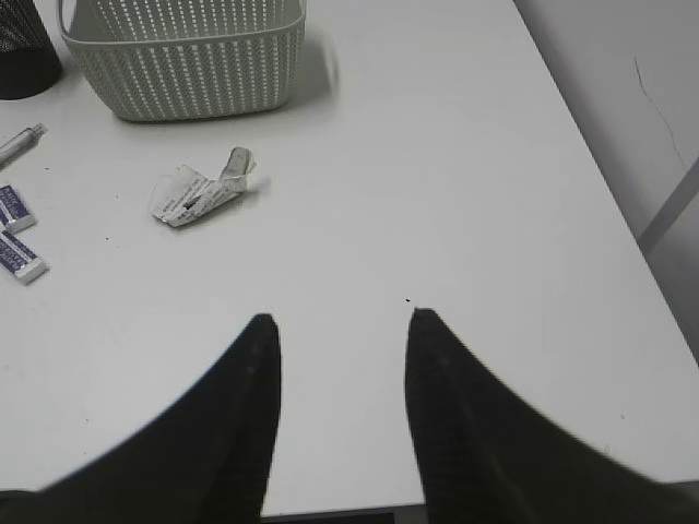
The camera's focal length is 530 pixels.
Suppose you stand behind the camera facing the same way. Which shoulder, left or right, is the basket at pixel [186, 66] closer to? left
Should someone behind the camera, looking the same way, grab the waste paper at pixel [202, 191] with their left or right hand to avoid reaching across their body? left
